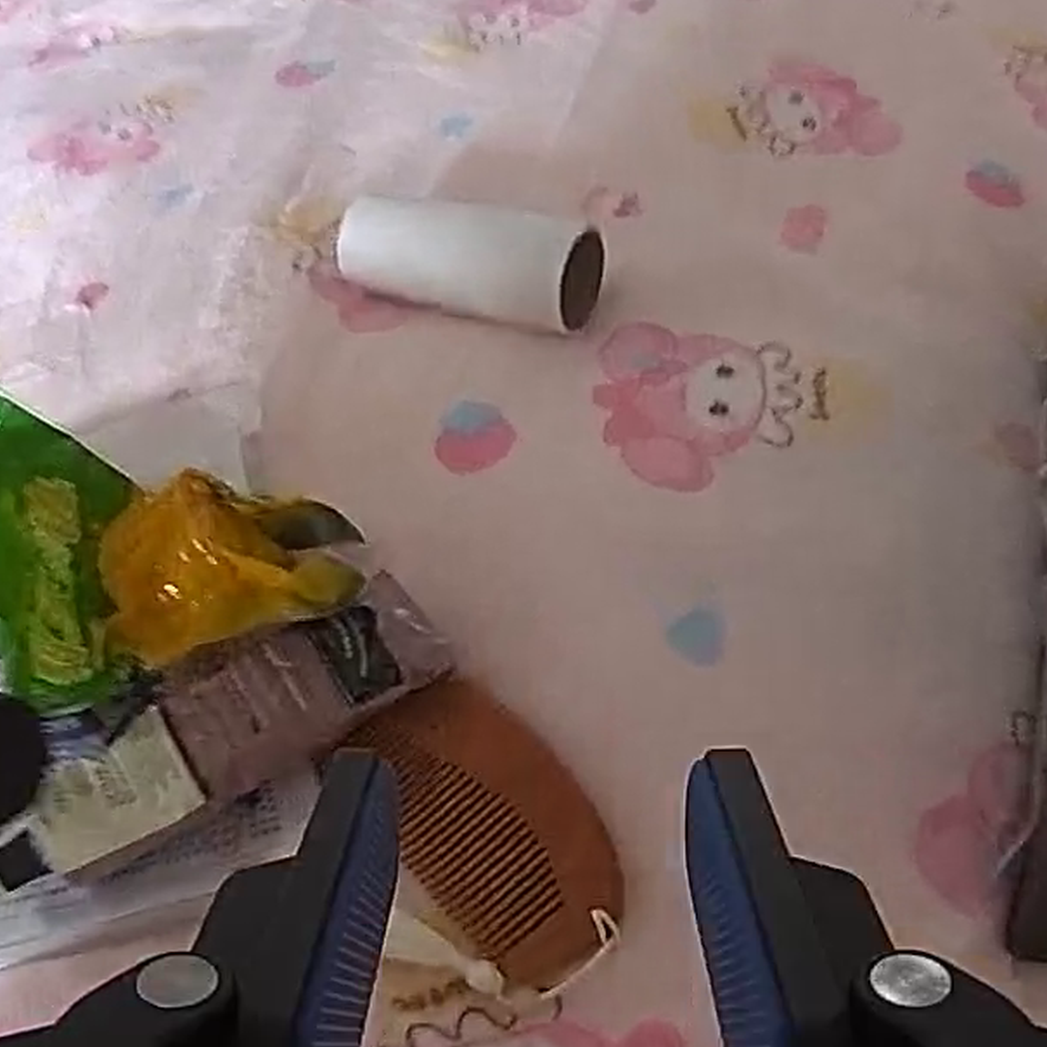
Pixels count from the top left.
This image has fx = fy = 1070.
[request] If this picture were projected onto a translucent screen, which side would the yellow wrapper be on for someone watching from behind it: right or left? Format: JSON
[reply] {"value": "right"}
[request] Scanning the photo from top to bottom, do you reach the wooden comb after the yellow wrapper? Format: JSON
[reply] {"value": "yes"}
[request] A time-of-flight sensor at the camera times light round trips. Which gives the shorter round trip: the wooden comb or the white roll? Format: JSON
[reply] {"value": "the wooden comb"}
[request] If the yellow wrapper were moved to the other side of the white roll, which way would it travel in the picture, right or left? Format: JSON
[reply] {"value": "right"}
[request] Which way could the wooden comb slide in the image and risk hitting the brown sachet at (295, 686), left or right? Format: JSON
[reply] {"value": "left"}
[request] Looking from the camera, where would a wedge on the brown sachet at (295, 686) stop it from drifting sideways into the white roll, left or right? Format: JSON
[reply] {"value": "right"}
